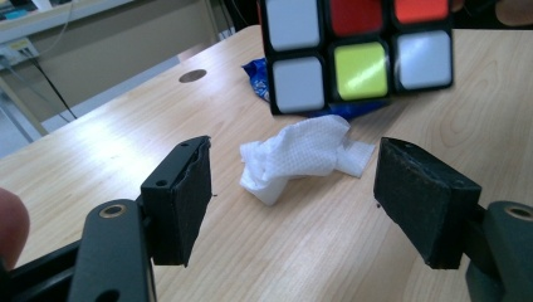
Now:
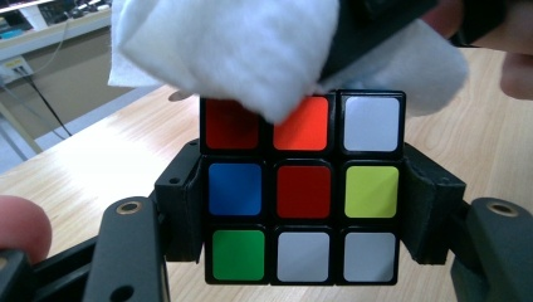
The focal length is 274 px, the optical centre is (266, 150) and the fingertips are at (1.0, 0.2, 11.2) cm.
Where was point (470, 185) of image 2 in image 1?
[502, 169]
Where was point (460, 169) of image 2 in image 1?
[491, 152]
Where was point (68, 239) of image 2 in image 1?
[82, 218]
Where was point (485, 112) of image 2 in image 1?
[516, 96]
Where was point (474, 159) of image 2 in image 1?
[505, 143]
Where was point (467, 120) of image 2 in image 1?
[495, 103]
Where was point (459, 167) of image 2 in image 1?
[489, 151]
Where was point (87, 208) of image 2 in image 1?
[100, 187]
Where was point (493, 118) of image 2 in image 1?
[524, 102]
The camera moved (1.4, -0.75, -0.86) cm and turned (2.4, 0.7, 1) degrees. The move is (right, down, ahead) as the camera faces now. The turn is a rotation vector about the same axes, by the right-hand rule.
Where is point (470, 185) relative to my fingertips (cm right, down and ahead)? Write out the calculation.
Match in image 1: (502, 169)
Lens distortion: small
Without the rotation = (502, 169) rotated by (-2.4, -0.7, -1) degrees = (497, 176)
Disparity in x = 497 − 470 = 27 px
Pixels from centre = 497 − 266 = 231 px
Depth = (focal length × move right − pixels from centre × move ahead) ÷ disparity = (274 × 1.4 − 231 × (-0.86)) ÷ 27 = (383.6 − (-198.66)) ÷ 27 = 582.26 ÷ 27 = 21.6 cm
Right of the camera ≈ 16.3 cm
Down from the camera ≈ 2.8 cm
From the fingertips = (right, down, depth) − fingertips = (16.3, 2.8, 21.6) − (1.0, 0.2, 11.2) = (15.3, 2.6, 10.4) cm
Between the fingers? no
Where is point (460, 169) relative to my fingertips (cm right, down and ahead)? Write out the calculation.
Match in image 1: (491, 152)
Lens distortion: small
Without the rotation = (491, 152) rotated by (-2.4, -0.7, -1) degrees = (486, 160)
Disparity in x = 486 − 460 = 26 px
Pixels from centre = 486 − 266 = 220 px
Depth = (focal length × move right − pixels from centre × move ahead) ÷ disparity = (274 × 1.4 − 220 × (-0.86)) ÷ 26 = (383.6 − (-189.2)) ÷ 26 = 572.8 ÷ 26 = 22.0 cm
Right of the camera ≈ 15.8 cm
Down from the camera ≈ 1.5 cm
From the fingertips = (right, down, depth) − fingertips = (15.8, 1.5, 22.0) − (1.0, 0.2, 11.2) = (14.8, 1.3, 10.8) cm
Between the fingers? no
